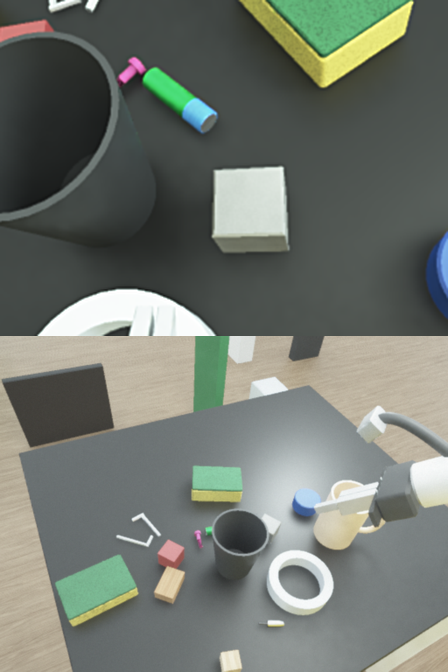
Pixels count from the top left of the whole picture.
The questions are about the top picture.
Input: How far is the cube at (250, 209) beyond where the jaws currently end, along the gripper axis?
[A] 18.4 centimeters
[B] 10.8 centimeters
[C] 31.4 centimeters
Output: B
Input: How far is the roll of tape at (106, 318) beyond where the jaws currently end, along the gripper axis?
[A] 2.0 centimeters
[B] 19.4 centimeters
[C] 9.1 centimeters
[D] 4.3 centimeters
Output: C
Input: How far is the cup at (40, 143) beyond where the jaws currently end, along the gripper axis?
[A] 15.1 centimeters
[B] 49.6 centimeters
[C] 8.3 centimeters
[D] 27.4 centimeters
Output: A
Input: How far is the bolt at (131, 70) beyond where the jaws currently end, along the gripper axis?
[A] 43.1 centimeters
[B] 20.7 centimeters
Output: B
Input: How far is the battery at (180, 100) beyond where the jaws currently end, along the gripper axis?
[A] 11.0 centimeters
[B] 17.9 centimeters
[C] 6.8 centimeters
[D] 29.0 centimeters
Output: B
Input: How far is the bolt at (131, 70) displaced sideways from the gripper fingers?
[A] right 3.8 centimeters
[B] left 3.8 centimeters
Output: B
